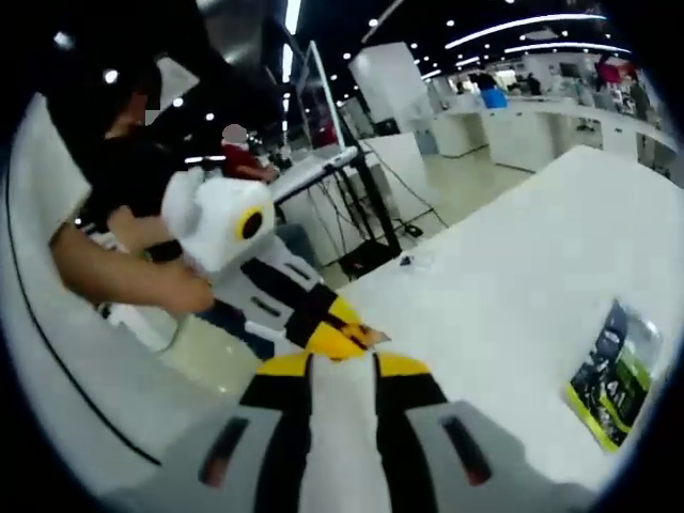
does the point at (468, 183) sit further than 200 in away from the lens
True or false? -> False
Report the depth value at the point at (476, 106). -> I'd say 2.076 m.
